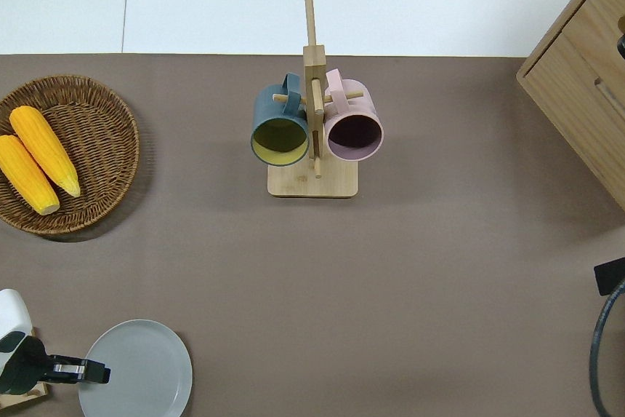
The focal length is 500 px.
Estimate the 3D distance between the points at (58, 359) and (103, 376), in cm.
9.6
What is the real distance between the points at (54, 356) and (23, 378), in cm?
5.8
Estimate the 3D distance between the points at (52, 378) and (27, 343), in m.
0.064
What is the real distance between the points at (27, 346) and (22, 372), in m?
0.031
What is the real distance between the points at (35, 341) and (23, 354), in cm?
2.9
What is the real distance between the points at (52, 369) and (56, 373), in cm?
0.7
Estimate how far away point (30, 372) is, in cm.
61.5
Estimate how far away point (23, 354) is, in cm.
60.9
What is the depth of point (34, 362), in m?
0.619
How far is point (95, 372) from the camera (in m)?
0.700
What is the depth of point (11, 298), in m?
0.584
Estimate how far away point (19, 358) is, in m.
0.603
